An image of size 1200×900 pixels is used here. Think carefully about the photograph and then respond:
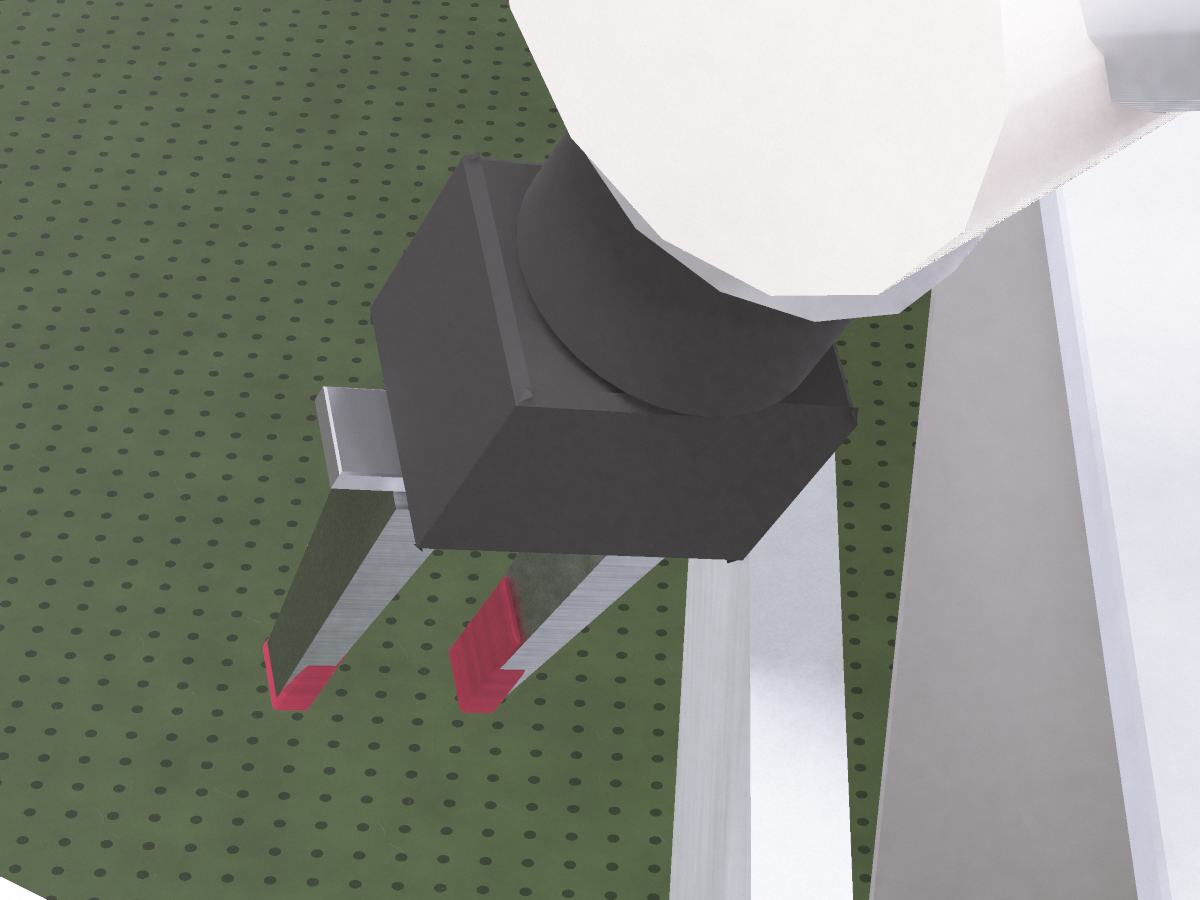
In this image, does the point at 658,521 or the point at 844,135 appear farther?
the point at 658,521

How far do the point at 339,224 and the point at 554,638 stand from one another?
1.90 meters

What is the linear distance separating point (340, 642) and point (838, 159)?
0.23 m

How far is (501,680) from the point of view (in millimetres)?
733

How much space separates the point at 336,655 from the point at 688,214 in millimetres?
205

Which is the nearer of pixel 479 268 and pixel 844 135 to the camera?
pixel 844 135

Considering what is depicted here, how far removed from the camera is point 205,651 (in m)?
2.17

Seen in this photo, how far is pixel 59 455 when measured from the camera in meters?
2.34

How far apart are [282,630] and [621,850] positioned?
1321mm

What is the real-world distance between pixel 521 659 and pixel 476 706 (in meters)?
0.02

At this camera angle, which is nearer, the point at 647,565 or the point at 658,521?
the point at 658,521

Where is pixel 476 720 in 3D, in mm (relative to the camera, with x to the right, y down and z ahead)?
(-77, 170, 2117)

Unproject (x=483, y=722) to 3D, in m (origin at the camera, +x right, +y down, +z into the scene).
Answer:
(-0.073, 0.171, 2.115)

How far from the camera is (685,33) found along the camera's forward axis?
514 mm

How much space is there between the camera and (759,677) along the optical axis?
71.8 cm

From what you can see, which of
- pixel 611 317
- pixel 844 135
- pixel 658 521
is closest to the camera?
pixel 844 135

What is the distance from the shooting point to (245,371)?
2.43m

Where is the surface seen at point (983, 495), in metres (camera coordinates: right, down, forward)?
(0.169, 0.020, 1.486)

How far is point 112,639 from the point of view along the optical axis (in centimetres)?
217.2

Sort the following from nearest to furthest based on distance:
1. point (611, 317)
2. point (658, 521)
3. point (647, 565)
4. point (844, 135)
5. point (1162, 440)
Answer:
point (844, 135)
point (611, 317)
point (658, 521)
point (647, 565)
point (1162, 440)

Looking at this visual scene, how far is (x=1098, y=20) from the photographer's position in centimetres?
48.1

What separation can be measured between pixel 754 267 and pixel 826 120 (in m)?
0.03

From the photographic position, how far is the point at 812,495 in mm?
773
